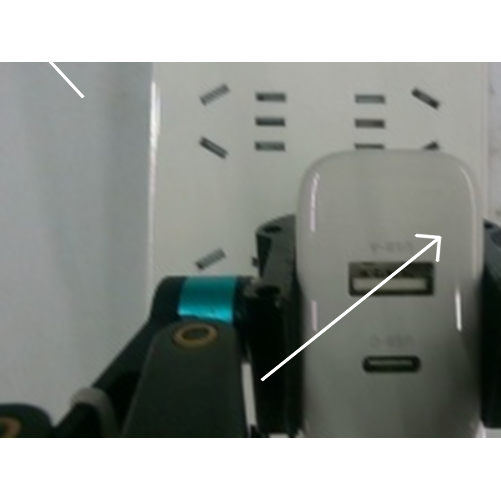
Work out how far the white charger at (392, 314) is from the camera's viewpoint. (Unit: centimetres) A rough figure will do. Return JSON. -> {"estimate_cm": 9}
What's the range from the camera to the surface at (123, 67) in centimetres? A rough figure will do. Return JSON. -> {"estimate_cm": 17}
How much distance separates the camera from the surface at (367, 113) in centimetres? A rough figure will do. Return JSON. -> {"estimate_cm": 12}
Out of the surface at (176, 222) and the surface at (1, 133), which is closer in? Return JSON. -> {"estimate": "surface at (176, 222)"}
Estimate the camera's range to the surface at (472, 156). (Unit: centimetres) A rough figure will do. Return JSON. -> {"estimate_cm": 12}
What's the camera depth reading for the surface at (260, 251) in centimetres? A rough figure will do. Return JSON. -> {"estimate_cm": 12}
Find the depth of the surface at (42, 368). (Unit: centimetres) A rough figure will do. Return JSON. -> {"estimate_cm": 16}
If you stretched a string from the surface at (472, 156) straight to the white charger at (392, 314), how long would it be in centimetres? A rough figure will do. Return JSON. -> {"estimate_cm": 6}
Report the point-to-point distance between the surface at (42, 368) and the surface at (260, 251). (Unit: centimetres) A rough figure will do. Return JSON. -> {"estimate_cm": 9}
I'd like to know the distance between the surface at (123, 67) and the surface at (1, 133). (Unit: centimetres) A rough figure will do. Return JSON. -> {"estimate_cm": 4}
